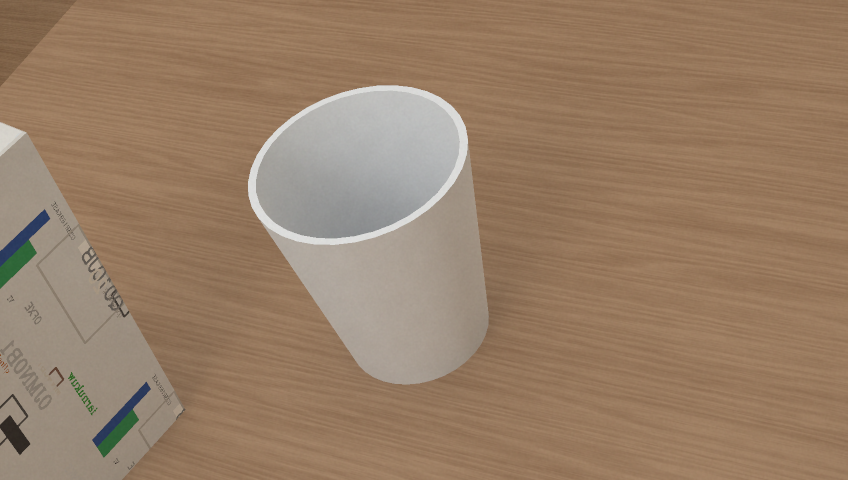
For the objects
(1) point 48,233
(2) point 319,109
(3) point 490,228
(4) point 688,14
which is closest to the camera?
(1) point 48,233

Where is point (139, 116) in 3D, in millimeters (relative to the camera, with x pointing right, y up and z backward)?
(-141, 61, -754)

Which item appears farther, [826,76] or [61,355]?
[826,76]

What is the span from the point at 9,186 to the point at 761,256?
0.285 m

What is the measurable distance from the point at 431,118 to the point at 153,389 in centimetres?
15.2

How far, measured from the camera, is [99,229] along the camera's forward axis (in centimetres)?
70.2

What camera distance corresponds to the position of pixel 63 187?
730 millimetres

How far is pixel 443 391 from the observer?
585mm

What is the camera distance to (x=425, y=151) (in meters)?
0.581

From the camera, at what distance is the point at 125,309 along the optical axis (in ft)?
1.857

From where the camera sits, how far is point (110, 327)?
22.15 inches

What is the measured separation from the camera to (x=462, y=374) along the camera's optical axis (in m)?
0.589

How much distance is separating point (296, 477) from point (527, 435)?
8.9 centimetres

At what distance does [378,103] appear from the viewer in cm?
57.5

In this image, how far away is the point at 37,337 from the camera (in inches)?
21.08

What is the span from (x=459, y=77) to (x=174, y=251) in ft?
0.513

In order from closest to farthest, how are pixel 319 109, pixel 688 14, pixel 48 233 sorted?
pixel 48 233 < pixel 319 109 < pixel 688 14

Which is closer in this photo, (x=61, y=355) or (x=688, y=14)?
(x=61, y=355)

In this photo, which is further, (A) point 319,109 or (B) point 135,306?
(B) point 135,306

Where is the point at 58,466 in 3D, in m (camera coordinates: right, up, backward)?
(-0.135, -0.084, -0.563)

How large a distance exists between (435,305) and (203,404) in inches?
4.54

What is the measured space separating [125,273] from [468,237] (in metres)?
0.194

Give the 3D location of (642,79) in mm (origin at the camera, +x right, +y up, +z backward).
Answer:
(98, 72, -683)
